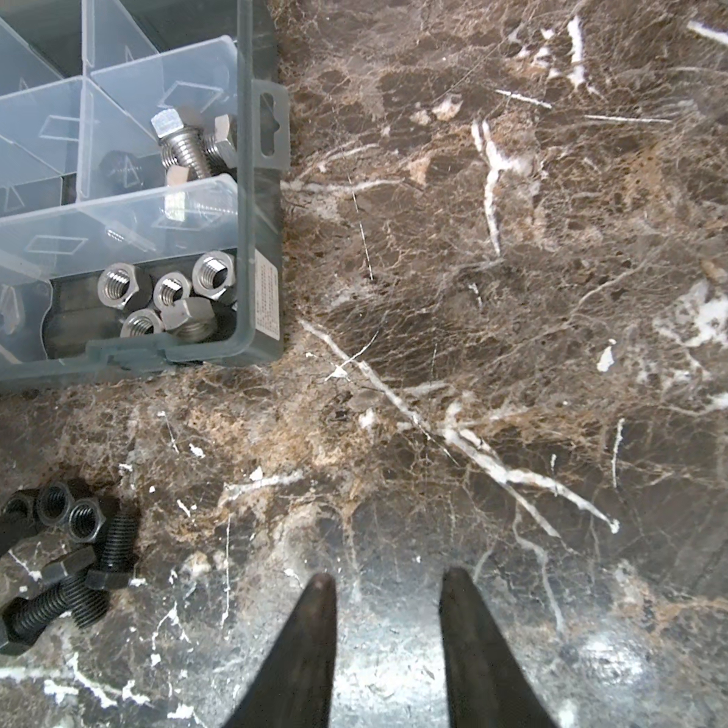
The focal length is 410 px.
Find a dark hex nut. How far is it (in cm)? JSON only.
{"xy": [63, 492], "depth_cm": 21.6}
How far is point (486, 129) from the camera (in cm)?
21.6
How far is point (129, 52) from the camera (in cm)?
22.5
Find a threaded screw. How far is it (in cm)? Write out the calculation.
Position in the image: (46, 607)
Endpoints: (17, 633), (62, 590)
Size in pixels = √((62 − 17)² + (633 − 590)²) = 62 px
True size ≈ 2.8 cm
Distance from the camera = focal length × true size ÷ size in pixels = 410 × 2.8 ÷ 62 = 18.5 cm
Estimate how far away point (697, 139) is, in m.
0.196
